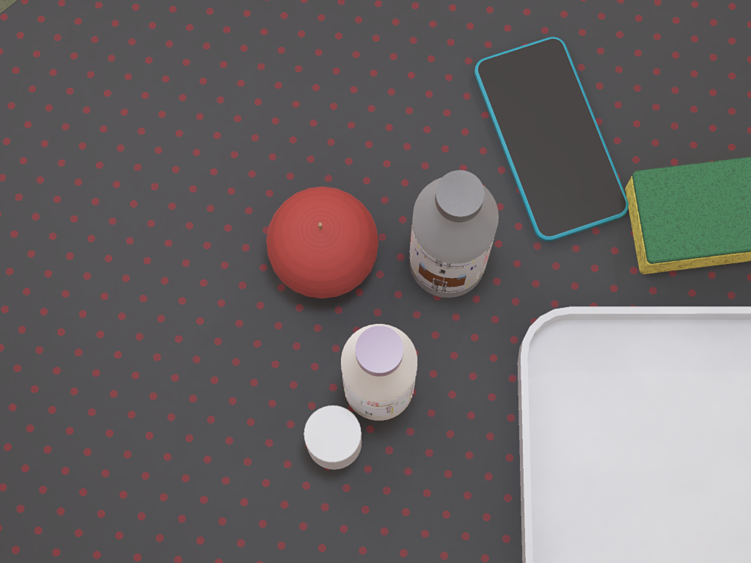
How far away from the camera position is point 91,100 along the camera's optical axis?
1094mm

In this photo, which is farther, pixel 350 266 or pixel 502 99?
pixel 502 99

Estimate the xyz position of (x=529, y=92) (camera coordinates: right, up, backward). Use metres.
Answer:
(0.114, 0.140, -1.087)

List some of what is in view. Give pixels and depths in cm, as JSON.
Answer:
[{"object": "cylinder", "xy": [333, 437], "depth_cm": 99.0}, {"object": "phone", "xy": [551, 139], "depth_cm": 107.8}]

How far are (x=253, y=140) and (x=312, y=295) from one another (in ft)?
0.46

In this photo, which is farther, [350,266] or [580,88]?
[580,88]

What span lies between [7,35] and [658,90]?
0.49 m

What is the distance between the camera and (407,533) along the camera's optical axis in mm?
1017

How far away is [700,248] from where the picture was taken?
40.49 inches

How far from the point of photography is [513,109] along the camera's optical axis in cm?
108.3

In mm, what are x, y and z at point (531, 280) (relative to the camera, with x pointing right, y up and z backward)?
(113, 1, -1061)

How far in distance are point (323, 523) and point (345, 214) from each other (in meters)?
0.21

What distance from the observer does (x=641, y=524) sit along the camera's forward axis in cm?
101.6

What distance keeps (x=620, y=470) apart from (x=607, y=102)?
0.27 m

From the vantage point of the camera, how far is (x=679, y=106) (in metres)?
1.09

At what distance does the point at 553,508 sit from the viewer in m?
1.02

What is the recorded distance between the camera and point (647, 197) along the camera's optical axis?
40.84 inches
